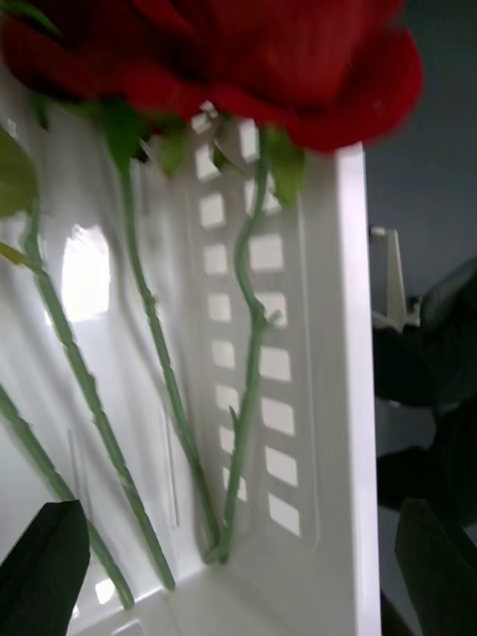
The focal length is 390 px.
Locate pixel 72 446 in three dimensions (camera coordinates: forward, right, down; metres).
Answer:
(0.188, -0.078, 0.062)

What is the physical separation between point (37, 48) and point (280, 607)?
266mm

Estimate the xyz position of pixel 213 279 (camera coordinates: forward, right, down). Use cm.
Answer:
(20.3, -1.0, -2.1)

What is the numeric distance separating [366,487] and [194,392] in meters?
0.102

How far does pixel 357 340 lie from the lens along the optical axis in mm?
146

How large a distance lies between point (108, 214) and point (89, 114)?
0.145 feet

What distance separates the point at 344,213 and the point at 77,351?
13.5 cm

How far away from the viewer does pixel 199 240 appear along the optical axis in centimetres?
20.8

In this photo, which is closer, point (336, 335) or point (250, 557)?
point (336, 335)

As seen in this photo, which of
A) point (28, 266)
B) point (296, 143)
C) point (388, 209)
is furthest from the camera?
point (388, 209)

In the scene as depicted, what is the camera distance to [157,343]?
20.4cm

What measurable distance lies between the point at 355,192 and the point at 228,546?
0.666 ft

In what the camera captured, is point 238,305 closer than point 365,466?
No

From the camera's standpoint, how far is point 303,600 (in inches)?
7.06

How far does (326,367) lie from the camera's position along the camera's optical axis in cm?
15.3

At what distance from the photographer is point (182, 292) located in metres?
0.212

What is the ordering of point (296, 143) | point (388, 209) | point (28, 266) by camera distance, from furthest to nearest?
point (388, 209), point (28, 266), point (296, 143)

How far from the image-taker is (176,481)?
217mm

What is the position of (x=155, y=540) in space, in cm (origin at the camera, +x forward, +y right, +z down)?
(20.9, -4.2, 11.9)

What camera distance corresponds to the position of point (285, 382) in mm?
172

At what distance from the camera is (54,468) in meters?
0.184

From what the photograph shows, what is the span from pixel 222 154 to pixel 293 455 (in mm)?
141

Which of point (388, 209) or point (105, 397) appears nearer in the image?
point (105, 397)
